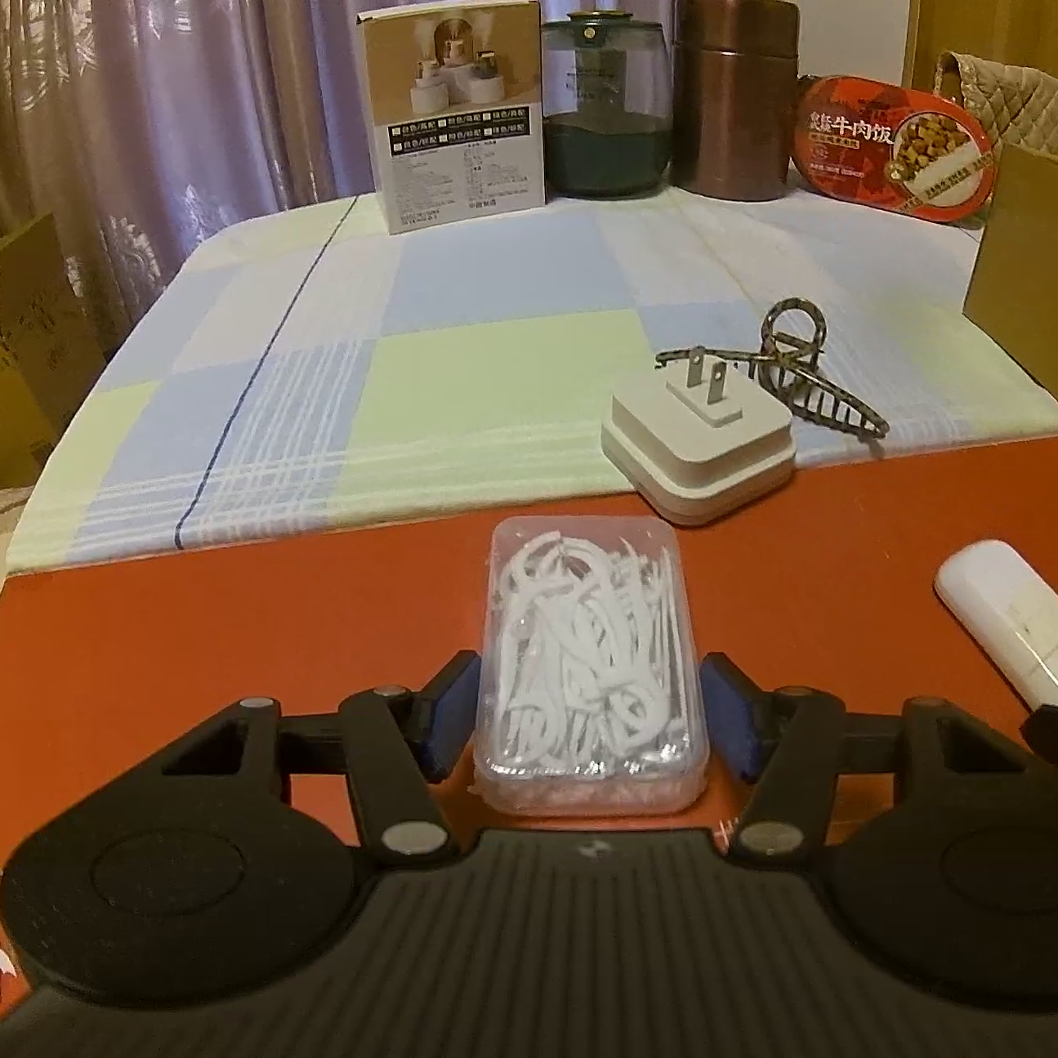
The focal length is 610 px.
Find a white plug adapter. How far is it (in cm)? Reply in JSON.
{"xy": [702, 439], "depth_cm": 21.2}
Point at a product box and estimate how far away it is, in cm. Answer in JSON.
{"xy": [453, 71], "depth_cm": 34.6}
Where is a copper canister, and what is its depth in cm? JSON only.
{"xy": [734, 56], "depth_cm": 38.4}
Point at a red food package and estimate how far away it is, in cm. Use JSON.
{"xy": [870, 141], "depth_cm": 44.9}
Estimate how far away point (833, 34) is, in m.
0.573
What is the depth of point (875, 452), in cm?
24.7
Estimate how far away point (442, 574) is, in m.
0.207
